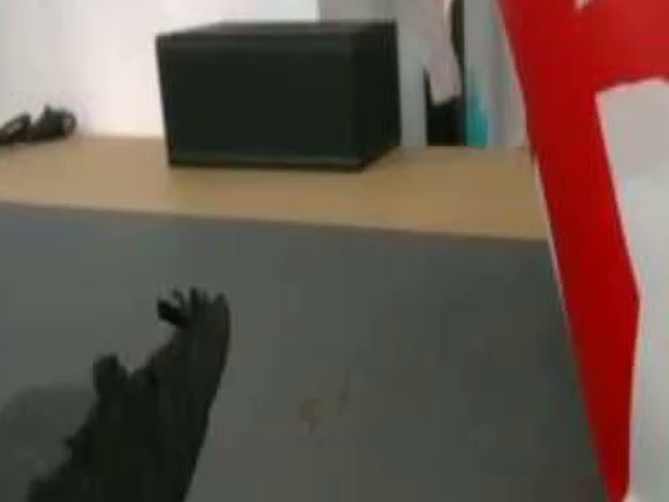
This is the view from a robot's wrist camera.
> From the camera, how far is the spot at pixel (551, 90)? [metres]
0.246 metres.
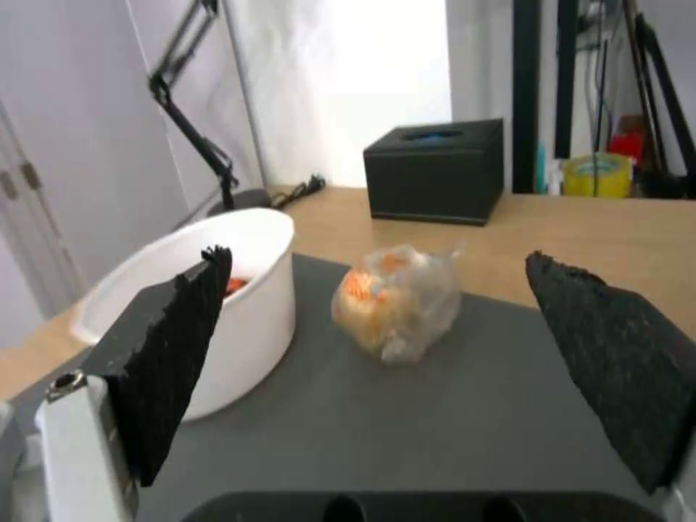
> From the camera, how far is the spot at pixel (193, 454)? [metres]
0.343 metres.
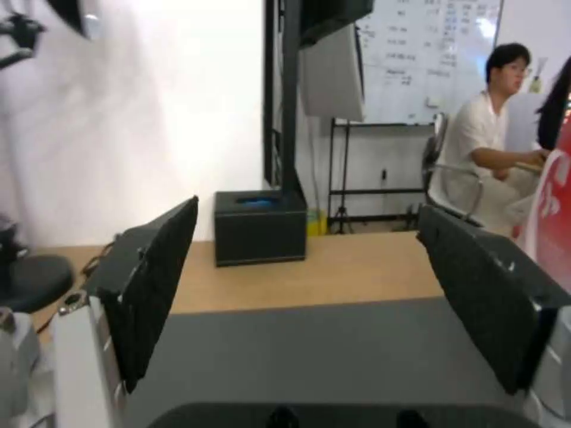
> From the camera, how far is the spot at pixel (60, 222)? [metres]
0.664 metres.
